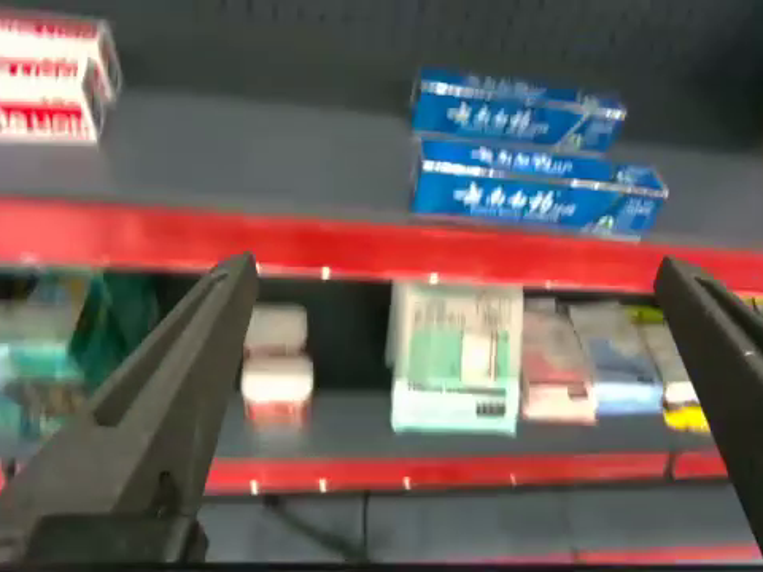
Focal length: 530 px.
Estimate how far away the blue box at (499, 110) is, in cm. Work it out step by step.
Physical size ~ 17.6 cm
Edge pixels: (414, 101), (620, 123)
Size in the image = sqrt((620 - 414)**2 + (123 - 101)**2) = 207 px
Depth = focal length * physical size / size in the image = 530 * 17.6 / 207 = 45.1 cm
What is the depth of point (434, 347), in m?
0.674
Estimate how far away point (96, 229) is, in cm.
32.5
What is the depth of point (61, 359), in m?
0.479
